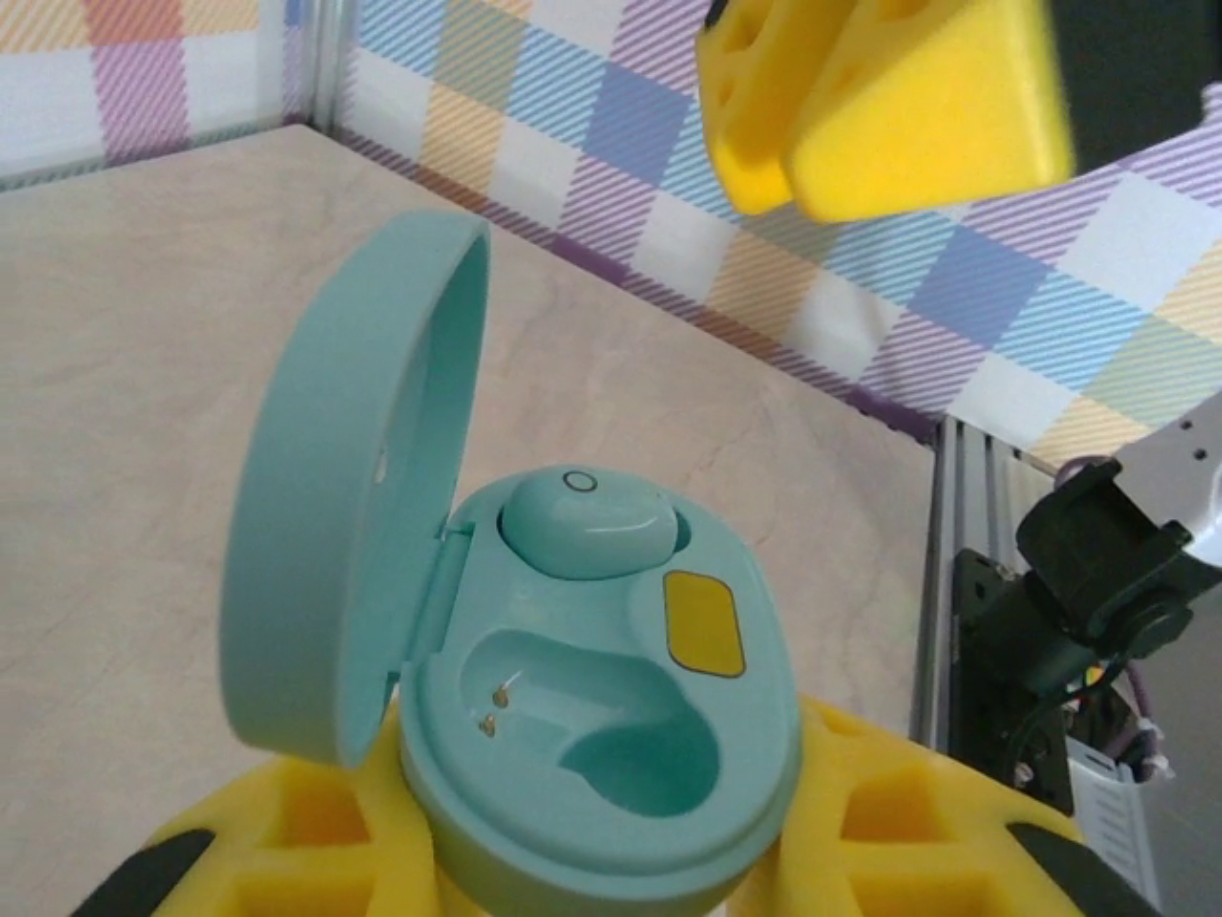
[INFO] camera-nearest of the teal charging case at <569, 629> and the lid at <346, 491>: lid
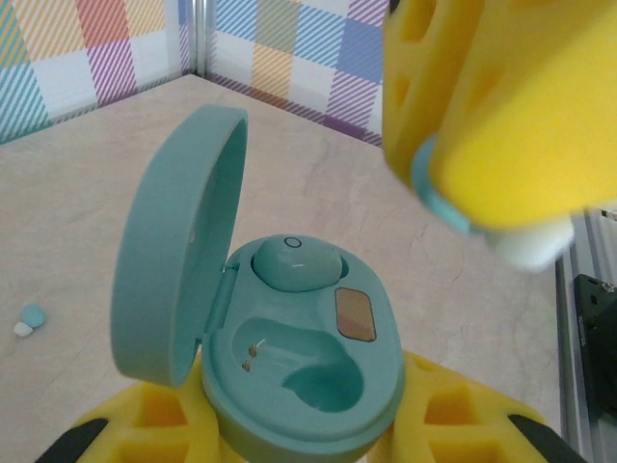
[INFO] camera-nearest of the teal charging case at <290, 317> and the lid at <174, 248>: lid
